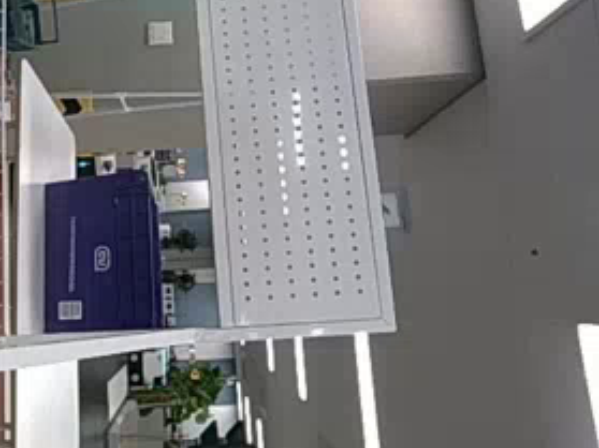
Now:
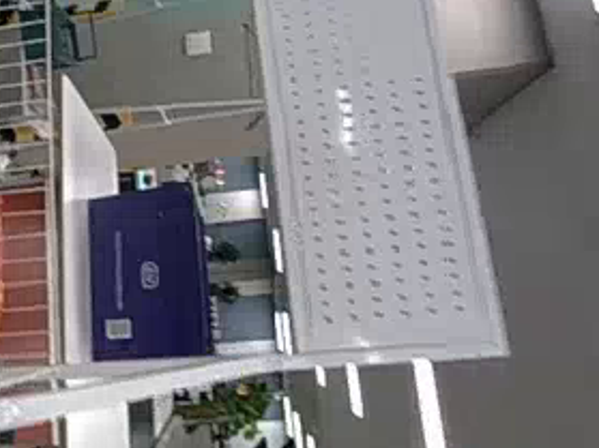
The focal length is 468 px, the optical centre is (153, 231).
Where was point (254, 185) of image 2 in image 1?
hidden
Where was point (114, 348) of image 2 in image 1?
[65, 327]
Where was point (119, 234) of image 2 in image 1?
[74, 218]
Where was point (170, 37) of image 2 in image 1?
[133, 25]
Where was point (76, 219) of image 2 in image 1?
[32, 203]
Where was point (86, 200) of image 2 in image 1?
[43, 184]
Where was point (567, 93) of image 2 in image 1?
[495, 102]
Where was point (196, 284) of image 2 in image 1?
[148, 268]
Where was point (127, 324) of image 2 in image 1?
[79, 306]
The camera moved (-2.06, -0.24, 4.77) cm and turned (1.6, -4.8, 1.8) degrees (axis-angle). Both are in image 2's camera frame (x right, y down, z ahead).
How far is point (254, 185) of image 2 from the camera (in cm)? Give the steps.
Same point in image 1: hidden, so can't triangulate
Estimated depth ~ 791.5 cm
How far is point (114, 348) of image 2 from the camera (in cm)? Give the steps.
Same point in image 1: (65, 327)
Lens distortion: small
Without the rotation = (65, 327) rotated by (-1.6, 4.8, -1.8) degrees = (108, 342)
Disparity in x = 108 - 114 = -6 px, too small to triangulate
Estimated depth ~ 130.5 cm
